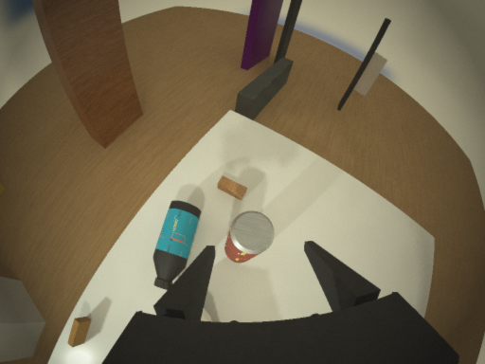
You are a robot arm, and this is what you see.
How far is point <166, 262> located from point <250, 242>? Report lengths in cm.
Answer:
14 cm.
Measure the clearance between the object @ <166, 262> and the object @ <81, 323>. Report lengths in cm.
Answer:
17 cm.
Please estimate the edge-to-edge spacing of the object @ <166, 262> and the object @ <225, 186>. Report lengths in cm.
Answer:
7 cm.
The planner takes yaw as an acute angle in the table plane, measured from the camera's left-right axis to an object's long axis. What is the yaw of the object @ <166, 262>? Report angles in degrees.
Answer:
79°.
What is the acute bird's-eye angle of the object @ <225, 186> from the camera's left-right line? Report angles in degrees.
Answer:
26°.
